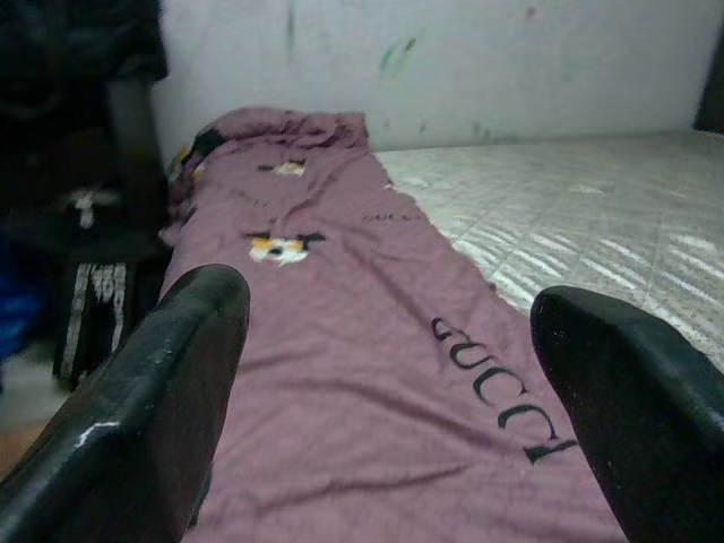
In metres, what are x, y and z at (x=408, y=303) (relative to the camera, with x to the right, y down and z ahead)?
(0.050, 0.040, 0.537)

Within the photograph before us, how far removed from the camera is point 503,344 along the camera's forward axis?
0.446 m

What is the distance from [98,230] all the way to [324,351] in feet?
2.667

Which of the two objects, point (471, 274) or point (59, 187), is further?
point (59, 187)

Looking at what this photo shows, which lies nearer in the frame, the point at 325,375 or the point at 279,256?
the point at 325,375

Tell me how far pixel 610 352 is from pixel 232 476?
299 millimetres

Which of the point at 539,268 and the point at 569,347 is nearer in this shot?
the point at 569,347

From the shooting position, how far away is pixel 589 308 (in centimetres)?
8.4

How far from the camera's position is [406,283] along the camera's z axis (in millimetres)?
585

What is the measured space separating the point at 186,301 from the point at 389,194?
33.78 inches

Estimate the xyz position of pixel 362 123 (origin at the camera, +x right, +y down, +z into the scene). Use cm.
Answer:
(-1.0, -41.4, 130.2)

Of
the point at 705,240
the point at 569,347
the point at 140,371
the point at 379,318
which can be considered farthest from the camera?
the point at 705,240

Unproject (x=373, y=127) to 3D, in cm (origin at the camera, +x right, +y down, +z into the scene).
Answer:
(2.4, -44.0, 141.7)

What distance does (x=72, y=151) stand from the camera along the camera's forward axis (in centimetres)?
91.5

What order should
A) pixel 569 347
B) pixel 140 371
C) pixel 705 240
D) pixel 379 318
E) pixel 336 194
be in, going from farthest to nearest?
pixel 336 194 → pixel 705 240 → pixel 379 318 → pixel 569 347 → pixel 140 371

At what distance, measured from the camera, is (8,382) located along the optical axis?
1.036m

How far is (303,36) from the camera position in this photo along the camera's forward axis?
127.7 centimetres

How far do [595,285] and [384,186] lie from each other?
19.04 inches

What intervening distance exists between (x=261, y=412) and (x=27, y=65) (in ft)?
2.741

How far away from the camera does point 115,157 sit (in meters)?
0.957

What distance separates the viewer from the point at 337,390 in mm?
391

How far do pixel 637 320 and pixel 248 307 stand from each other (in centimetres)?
7.8

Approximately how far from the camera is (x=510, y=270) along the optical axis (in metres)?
0.664
